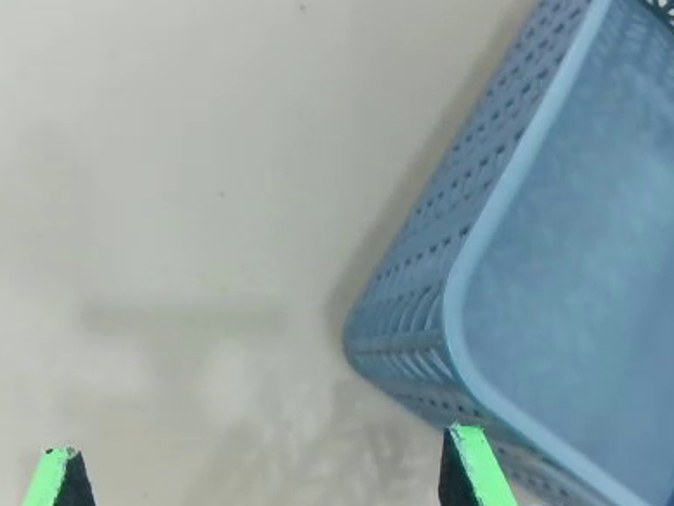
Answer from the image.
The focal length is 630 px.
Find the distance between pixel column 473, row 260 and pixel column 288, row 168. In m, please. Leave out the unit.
0.138

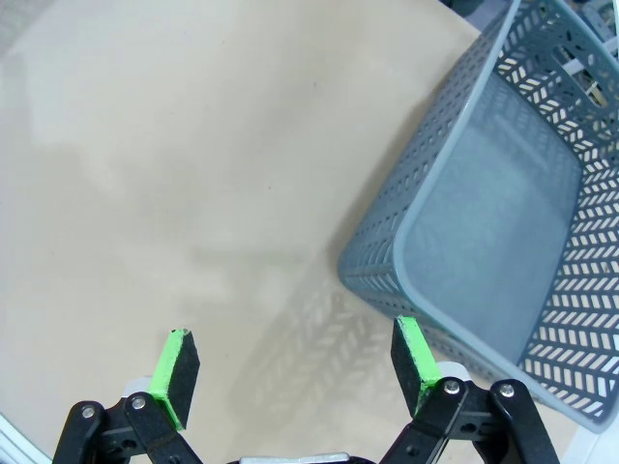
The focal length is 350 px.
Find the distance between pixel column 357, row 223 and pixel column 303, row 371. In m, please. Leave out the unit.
0.117

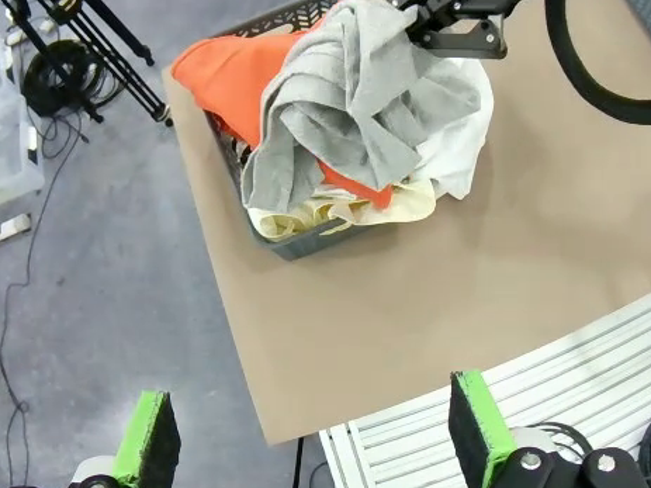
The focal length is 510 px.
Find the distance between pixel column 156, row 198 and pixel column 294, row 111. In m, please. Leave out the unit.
1.389

